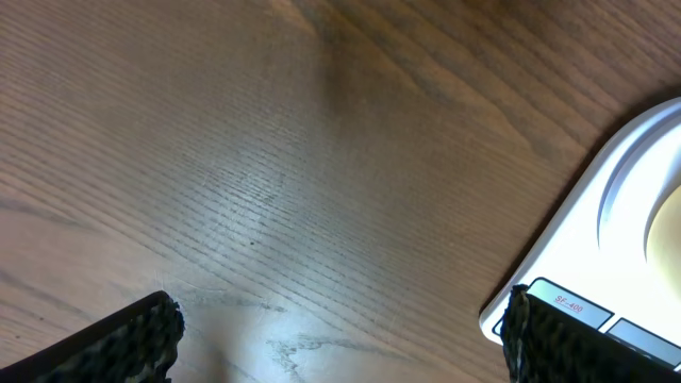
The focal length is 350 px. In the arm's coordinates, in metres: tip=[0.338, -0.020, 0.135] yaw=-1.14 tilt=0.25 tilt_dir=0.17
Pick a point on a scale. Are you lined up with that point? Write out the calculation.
Scale: at (585, 270)
Where the gripper would land: (327, 196)
Gap right in the picture ~ 0.172 m
Gap up in the picture ~ -0.046 m
Picture right, in the arm's axes = (cos(yaw), sin(yaw)) = (cos(-1.14), sin(-1.14)) = (0.418, -0.909)
Picture up, in the arm's axes = (-sin(yaw), cos(yaw)) = (0.909, 0.418)
Move = gap right * picture right + gap up * picture up = 0.172 * (0.418, -0.909) + (-0.046) * (0.909, 0.418) = (0.030, -0.176) m
New position = tip + move = (0.338, -0.020) + (0.030, -0.176) = (0.368, -0.196) m
Length of the move = sqrt(0.030**2 + (-0.176)**2) = 0.179 m
Lined up (within 0.02 m)? 0.179 >= 0.02, so no
